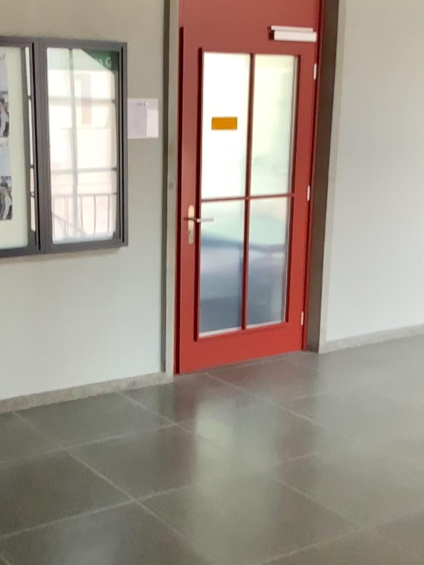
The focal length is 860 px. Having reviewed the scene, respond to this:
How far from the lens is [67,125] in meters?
4.70

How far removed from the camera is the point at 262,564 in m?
3.14

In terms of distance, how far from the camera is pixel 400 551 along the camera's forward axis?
327 cm

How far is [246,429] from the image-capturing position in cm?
449

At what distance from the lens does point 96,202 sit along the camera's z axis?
16.1 feet

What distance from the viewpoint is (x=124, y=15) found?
4.82 metres

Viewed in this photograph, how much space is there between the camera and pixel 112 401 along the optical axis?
488 centimetres

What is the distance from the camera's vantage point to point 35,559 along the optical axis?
3.10 meters

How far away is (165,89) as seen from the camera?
505 centimetres
